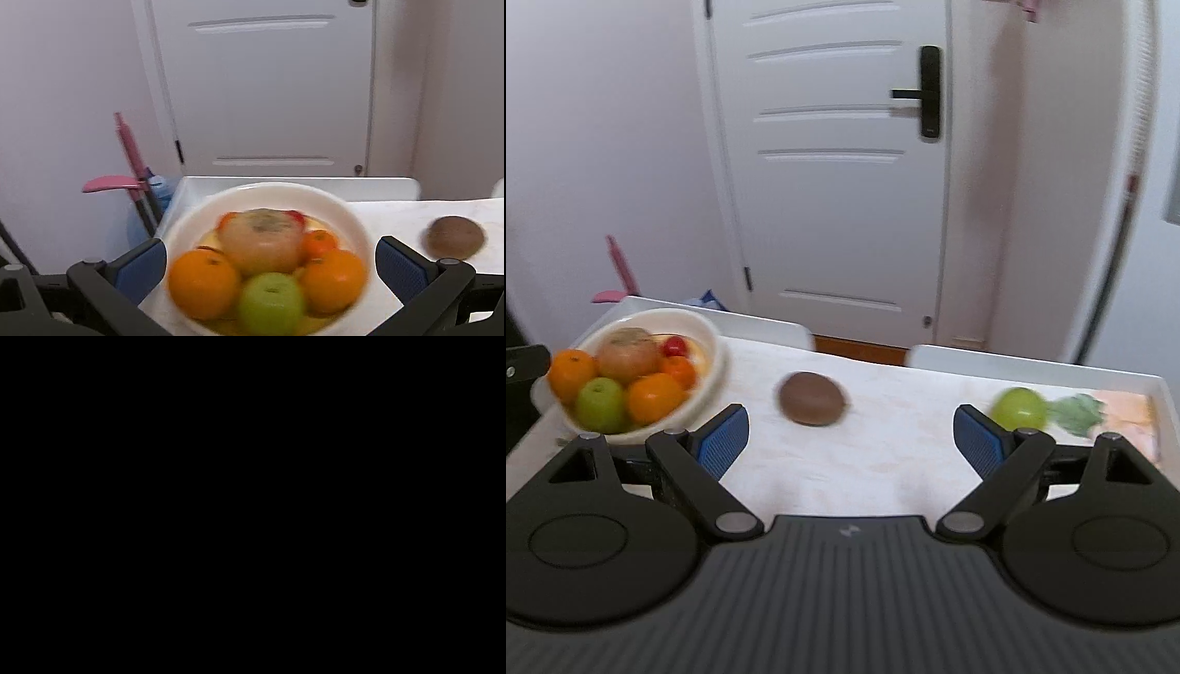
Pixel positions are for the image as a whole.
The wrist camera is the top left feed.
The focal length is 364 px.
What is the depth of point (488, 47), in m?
0.676
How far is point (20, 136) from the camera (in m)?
0.642
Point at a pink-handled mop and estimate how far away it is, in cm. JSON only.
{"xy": [134, 162], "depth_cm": 52.5}
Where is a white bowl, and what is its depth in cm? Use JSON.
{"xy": [352, 219], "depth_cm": 35.3}
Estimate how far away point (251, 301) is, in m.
0.256
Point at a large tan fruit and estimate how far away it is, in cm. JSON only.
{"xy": [262, 244], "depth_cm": 28.8}
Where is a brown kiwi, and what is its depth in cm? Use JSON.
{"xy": [456, 236], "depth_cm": 31.9}
